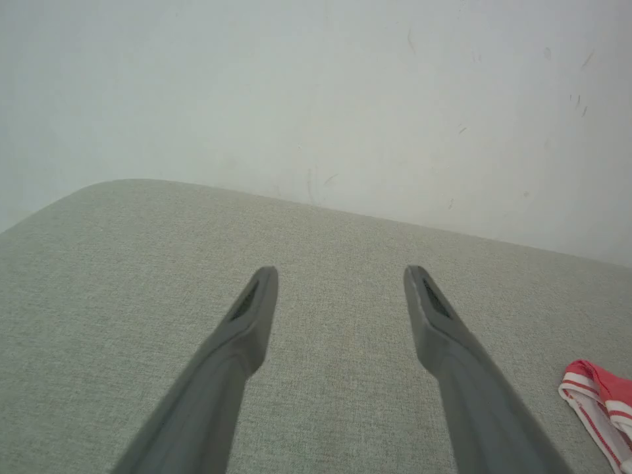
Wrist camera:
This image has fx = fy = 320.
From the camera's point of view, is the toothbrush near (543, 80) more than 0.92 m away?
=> no toothbrush in this image
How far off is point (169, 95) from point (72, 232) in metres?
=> 0.308 m
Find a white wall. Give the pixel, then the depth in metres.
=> (329, 79), 0.503 m
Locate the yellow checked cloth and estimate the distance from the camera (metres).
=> can't see any yellow checked cloth
